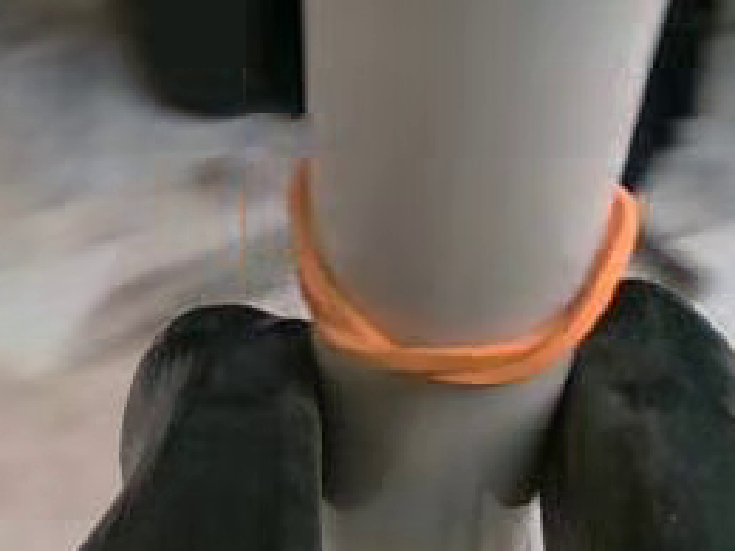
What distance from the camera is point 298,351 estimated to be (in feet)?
0.277

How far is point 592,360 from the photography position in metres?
0.082

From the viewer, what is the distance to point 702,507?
0.064 m

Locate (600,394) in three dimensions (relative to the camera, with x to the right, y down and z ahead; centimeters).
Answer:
(1.5, 0.8, 7.7)

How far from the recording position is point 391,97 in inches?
2.59

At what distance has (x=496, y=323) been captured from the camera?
76 millimetres

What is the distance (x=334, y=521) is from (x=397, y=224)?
3.5 centimetres

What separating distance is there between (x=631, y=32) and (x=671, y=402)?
2.3 cm

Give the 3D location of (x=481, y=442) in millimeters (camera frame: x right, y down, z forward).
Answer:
(8, 12, 84)

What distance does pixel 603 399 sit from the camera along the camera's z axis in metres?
0.076

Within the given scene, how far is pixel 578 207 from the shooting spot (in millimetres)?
72

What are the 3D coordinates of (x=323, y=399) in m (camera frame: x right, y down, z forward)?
(-0.003, 0.009, 0.085)

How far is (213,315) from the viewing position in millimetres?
94

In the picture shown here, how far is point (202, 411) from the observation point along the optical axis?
0.244 feet
